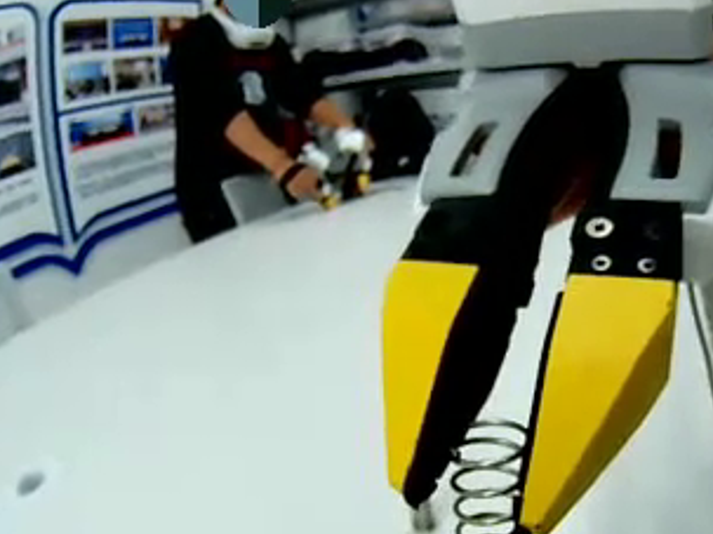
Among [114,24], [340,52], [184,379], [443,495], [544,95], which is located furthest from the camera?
[340,52]

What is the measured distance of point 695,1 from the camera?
3.84 inches

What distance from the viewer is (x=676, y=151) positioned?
3.96 inches

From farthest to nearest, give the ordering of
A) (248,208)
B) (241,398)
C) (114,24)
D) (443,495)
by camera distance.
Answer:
(114,24), (248,208), (241,398), (443,495)

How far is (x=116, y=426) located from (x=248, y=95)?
4.052 ft

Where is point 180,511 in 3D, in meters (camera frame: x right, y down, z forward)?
(-0.154, 0.187, 0.353)

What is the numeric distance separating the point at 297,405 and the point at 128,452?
0.187m

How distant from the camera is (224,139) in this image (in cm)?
146.6

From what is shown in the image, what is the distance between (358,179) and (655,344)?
61.94 inches

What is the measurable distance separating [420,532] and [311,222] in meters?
1.114

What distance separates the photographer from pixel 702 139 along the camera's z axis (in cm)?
9.5

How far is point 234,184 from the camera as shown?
4.942ft

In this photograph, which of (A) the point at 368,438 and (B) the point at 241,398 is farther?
(B) the point at 241,398

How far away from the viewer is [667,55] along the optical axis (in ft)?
0.371

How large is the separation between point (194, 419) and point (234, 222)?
112.9cm

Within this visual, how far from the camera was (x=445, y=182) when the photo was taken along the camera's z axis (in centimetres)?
12.4

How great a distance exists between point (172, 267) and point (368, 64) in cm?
171.9

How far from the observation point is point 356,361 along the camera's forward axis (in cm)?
55.0

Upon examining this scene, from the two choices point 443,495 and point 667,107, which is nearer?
point 667,107

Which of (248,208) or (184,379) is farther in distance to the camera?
(248,208)

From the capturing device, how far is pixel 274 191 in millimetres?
1626

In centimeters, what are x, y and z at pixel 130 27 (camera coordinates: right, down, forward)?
(-121.8, -122.1, 216.1)

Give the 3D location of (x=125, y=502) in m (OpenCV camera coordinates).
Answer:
(-0.215, 0.191, 0.371)
